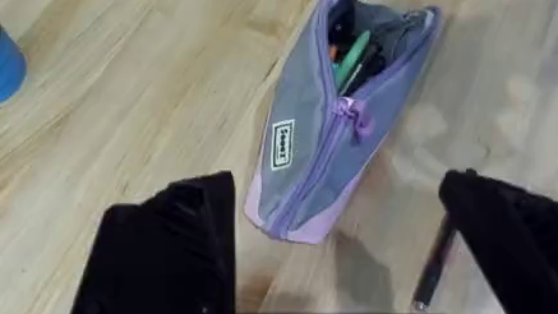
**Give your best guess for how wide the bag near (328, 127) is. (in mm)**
98 mm

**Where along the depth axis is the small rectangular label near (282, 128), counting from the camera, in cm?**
36.4 cm

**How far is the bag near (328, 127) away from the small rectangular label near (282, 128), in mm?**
49 mm

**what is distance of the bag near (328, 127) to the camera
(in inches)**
12.7 in

